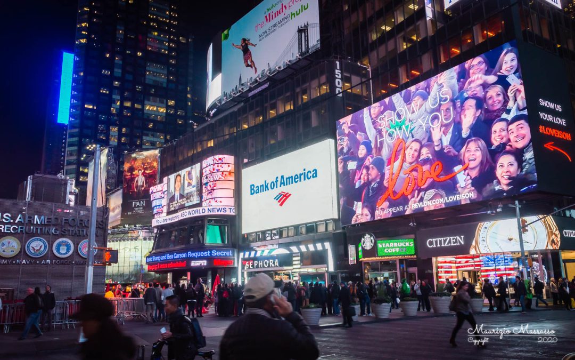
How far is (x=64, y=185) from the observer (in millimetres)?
30344

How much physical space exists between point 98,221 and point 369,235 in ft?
70.8

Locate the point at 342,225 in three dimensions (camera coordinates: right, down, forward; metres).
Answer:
(4.94, 4.14, 40.94)

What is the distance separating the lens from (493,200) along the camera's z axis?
30.6 meters

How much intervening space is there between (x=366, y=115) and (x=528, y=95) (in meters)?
13.7

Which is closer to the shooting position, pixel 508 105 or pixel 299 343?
pixel 299 343

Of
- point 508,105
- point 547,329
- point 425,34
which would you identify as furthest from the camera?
point 425,34

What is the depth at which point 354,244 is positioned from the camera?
40.9 metres

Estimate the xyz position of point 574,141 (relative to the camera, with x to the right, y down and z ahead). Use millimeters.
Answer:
(20779, -2812, 32719)

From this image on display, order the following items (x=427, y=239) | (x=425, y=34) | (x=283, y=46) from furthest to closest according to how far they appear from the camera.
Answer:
(x=283, y=46) → (x=425, y=34) → (x=427, y=239)

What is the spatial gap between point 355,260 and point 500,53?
19.3 m

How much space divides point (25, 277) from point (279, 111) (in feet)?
115

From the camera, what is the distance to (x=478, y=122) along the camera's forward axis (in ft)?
103

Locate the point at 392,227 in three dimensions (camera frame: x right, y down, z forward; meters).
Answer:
(9.13, 4.12, 39.28)

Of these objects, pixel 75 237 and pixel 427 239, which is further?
pixel 427 239

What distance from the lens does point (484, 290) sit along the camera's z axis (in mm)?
23859

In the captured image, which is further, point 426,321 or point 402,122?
point 402,122

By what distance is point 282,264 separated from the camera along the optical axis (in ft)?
149

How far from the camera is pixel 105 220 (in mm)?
26328

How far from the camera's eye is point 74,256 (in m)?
24.7

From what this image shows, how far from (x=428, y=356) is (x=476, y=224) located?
79.9 feet

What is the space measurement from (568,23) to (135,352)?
47.6m

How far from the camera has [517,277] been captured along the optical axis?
23.8m
